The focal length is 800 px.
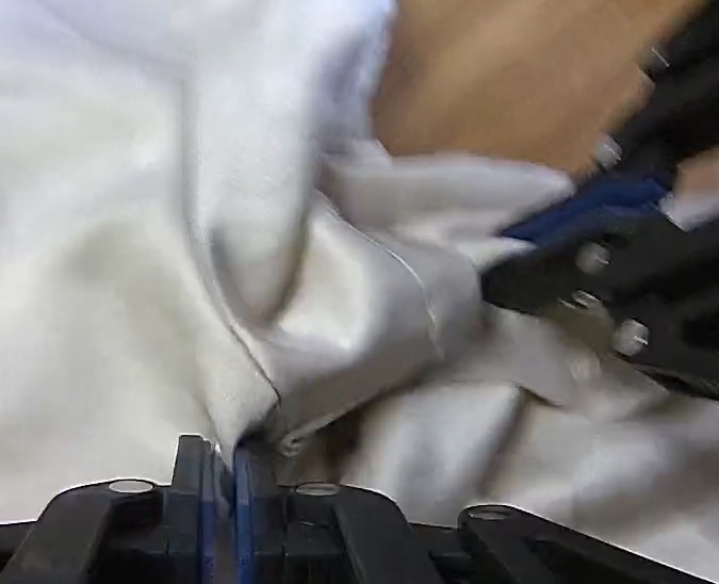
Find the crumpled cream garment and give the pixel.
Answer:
(103,178)

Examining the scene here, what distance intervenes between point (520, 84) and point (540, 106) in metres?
0.013

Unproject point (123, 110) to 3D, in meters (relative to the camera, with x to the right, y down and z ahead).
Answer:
(-0.065, -0.050, 0.210)

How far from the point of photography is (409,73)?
0.307 m

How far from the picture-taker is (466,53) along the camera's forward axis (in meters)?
0.318

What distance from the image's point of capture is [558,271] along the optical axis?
0.208 meters

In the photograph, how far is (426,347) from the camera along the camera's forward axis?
19.9 cm

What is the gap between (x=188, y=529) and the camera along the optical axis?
0.324ft

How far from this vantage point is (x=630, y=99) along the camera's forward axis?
0.317 m

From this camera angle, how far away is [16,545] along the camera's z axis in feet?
0.284

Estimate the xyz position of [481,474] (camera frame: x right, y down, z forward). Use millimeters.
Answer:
(32, 46, 198)

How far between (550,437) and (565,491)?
0.051 feet

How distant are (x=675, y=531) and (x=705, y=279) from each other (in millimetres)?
75

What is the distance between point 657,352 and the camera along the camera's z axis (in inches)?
7.46

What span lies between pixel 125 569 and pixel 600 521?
14.7 centimetres
